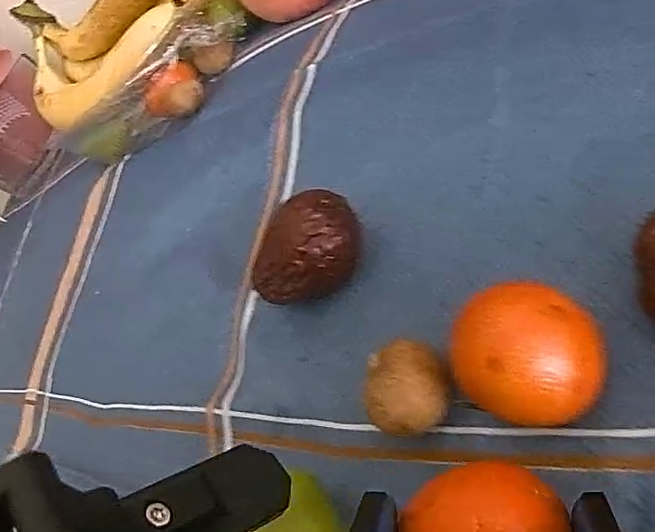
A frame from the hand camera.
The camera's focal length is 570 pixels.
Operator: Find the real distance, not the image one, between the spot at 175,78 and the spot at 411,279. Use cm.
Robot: 24.6cm.
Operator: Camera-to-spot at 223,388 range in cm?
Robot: 21.7cm.
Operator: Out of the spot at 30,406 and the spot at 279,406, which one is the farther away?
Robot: The spot at 30,406.
